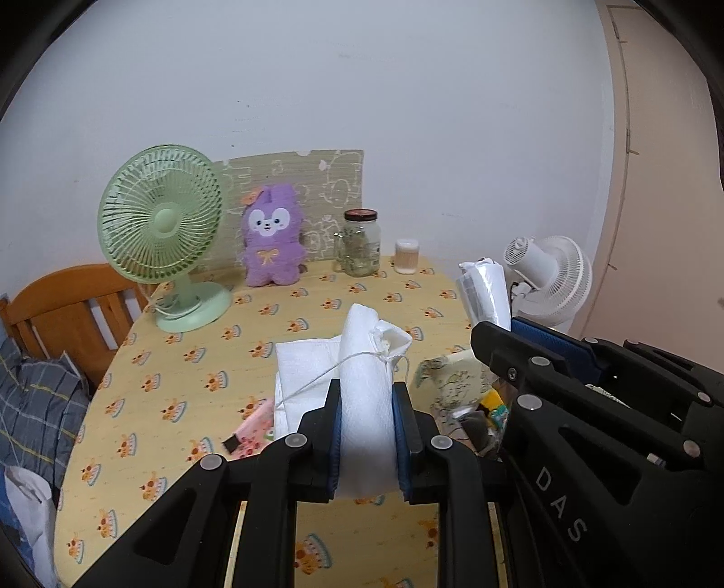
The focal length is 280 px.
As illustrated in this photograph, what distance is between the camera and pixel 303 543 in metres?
0.18

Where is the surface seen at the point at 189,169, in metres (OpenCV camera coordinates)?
(-0.255, -0.213, 0.305)

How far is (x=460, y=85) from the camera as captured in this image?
1.666 feet

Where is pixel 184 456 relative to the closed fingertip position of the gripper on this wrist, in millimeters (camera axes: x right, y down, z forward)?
(-202, 123, 105)

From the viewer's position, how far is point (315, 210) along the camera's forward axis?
0.62 m

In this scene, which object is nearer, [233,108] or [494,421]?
[494,421]

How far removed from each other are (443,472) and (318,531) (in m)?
0.20

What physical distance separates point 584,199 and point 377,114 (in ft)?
2.87

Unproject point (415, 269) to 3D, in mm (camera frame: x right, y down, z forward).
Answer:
(116, -109, 638)

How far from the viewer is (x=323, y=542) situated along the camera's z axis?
0.18m

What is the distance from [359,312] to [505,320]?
0.07 meters

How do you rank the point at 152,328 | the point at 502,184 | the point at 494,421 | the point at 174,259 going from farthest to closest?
the point at 502,184 → the point at 152,328 → the point at 174,259 → the point at 494,421

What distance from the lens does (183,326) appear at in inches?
17.00

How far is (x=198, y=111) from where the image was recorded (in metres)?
0.41

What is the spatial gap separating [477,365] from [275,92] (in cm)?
65.1

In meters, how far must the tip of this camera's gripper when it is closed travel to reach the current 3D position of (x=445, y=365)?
0.13

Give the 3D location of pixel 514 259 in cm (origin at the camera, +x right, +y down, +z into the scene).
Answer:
(40.2, -15.4, 66.7)

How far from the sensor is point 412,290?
568 mm

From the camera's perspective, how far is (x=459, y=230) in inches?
29.29

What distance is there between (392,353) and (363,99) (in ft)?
2.09

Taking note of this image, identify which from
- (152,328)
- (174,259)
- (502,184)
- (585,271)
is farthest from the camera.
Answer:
(502,184)

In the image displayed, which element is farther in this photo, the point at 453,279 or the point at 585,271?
the point at 453,279

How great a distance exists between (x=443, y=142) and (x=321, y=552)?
31.91 inches

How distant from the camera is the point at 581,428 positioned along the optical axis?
0.05 metres

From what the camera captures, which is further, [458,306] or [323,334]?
[458,306]

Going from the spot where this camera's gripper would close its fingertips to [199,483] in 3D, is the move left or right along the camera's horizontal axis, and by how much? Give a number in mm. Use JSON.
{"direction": "left", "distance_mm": 44}

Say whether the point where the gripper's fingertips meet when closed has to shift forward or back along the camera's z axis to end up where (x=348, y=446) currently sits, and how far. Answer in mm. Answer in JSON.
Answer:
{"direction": "back", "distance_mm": 39}
